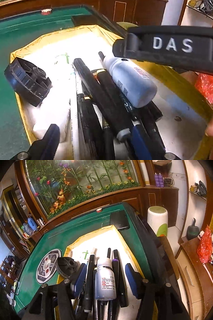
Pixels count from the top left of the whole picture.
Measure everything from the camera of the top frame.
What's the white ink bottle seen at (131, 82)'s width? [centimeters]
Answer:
3 centimeters
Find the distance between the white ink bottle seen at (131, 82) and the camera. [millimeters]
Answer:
159 millimeters
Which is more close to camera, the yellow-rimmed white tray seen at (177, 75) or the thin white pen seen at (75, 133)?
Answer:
The thin white pen
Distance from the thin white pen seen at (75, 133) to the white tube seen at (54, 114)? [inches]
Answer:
1 inch
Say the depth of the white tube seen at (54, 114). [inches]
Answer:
6 inches
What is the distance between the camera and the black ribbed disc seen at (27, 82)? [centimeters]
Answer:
16 centimeters
